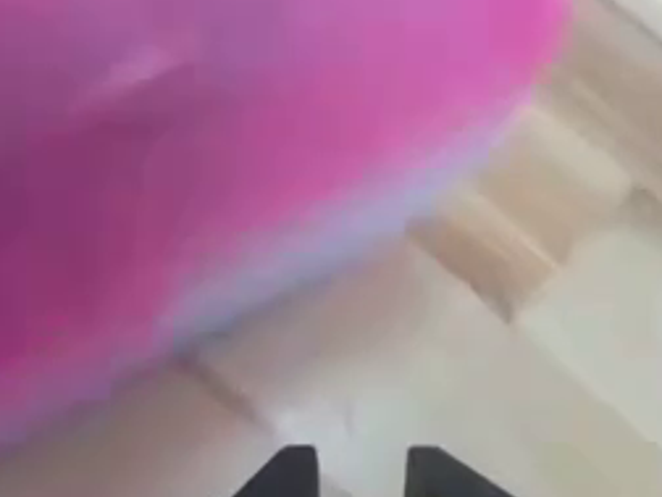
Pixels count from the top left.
Which of the two, the surface at (285, 485) or the surface at (579, 272), is further from the camera?
=> the surface at (579, 272)
Which of the two, the surface at (214, 361) or the surface at (432, 206), is further from the camera?
=> the surface at (432, 206)
Which of the two, the surface at (610, 148) or the surface at (442, 345), is further from the camera?
=> the surface at (610, 148)
If I'm looking through this camera, how far away is the surface at (445, 482)?
=> around 9.2 centimetres
